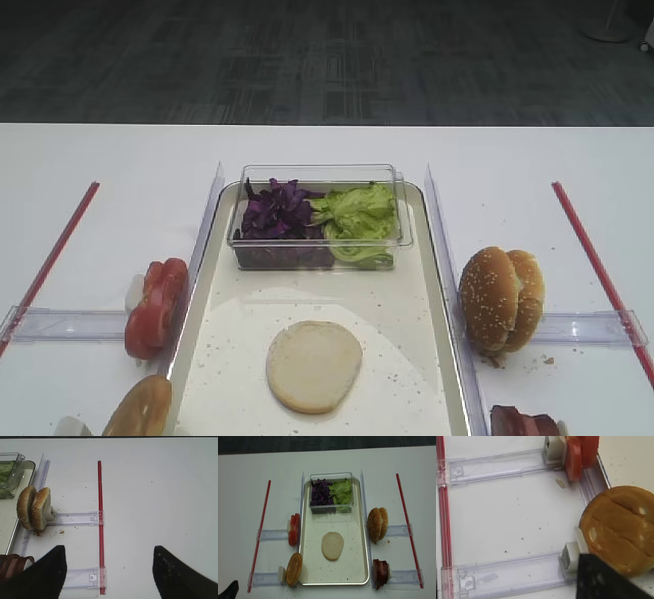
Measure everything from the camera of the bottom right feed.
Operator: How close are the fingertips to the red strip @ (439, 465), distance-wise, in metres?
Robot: 0.302 m
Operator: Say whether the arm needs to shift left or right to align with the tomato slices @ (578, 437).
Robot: right
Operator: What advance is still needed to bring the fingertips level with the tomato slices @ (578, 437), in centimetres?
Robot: 23.9 cm
